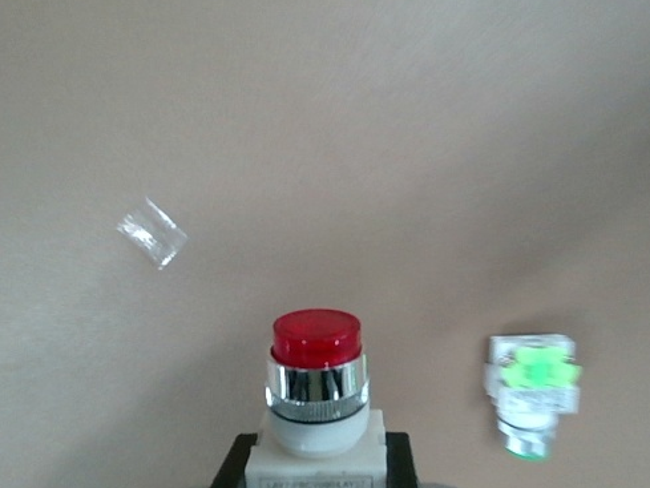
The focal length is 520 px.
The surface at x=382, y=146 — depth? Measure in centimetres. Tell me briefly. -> The camera depth at the surface at x=382, y=146 is 24.6 centimeters.
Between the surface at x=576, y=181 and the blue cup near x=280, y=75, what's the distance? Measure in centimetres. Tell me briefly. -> I don't see any blue cup in this image.
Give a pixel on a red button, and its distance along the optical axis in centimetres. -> x=317, y=390, 12.6 centimeters
